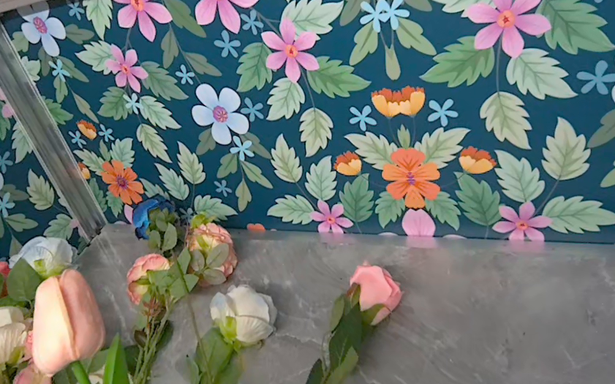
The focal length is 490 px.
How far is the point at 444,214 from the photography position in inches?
24.89

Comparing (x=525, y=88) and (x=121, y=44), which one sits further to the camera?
(x=121, y=44)

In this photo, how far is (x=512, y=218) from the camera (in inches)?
23.80

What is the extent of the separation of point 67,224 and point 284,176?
45.9 centimetres

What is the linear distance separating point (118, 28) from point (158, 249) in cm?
29.3

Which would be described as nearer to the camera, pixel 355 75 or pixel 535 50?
pixel 535 50

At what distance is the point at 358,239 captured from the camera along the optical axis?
671 millimetres

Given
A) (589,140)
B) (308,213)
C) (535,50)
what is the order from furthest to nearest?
(308,213), (589,140), (535,50)

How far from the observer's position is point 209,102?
2.150ft

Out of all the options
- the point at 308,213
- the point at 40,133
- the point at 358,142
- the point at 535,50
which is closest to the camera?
the point at 535,50

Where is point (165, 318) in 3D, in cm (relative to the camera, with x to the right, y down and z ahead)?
(-17.9, 14.6, 61.6)

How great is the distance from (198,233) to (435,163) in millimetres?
319

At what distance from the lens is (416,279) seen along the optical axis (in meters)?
0.595

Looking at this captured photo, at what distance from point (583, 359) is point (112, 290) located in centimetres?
58.8

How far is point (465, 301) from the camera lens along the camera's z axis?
0.557 m

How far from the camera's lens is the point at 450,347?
0.522 m

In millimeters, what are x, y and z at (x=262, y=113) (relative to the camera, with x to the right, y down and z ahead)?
(-60, -99, 636)

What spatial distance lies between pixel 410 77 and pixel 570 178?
19.3cm

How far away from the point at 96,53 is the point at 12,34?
164 mm

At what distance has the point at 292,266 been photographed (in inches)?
26.11

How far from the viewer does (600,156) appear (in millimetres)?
525

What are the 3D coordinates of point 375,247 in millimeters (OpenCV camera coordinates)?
(86, 64, 652)
